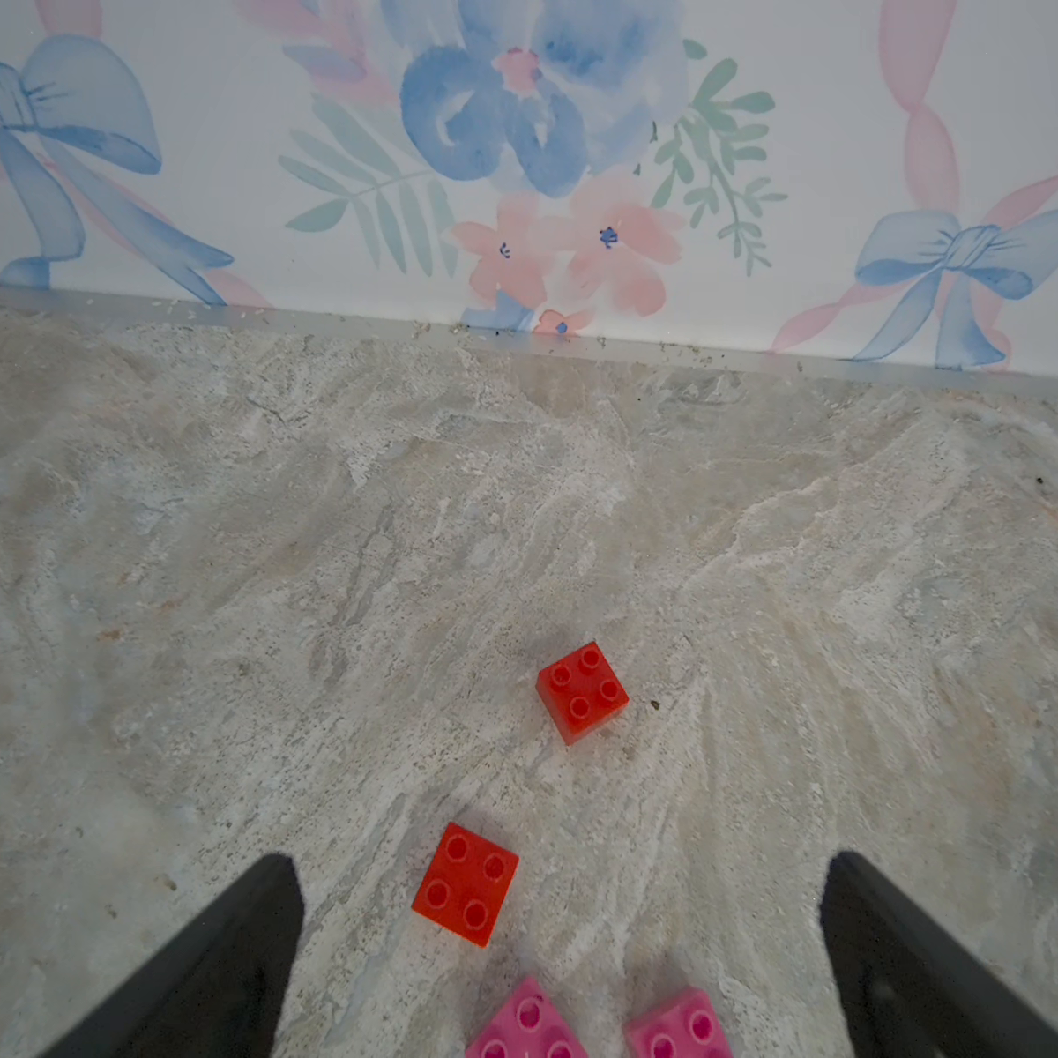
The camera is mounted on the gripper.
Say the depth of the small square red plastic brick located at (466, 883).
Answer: 228 millimeters.
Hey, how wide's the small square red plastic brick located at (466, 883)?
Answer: 31 millimeters.
